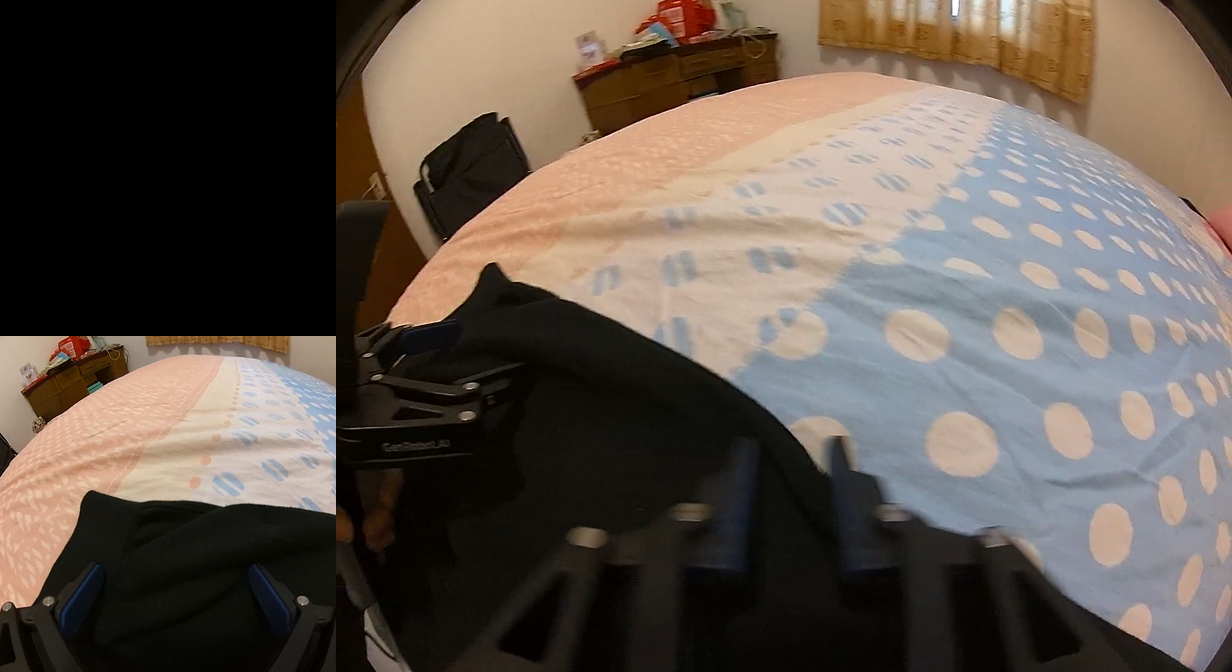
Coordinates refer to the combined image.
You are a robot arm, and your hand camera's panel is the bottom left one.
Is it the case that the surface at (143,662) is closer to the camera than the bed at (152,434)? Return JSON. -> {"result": true}
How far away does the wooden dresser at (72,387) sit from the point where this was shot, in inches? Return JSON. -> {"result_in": 43.8}
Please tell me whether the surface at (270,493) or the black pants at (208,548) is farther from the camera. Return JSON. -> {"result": "surface at (270,493)"}
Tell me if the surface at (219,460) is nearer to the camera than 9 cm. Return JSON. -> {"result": false}
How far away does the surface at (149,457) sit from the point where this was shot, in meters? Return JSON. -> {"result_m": 0.179}
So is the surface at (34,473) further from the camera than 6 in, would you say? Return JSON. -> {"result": true}
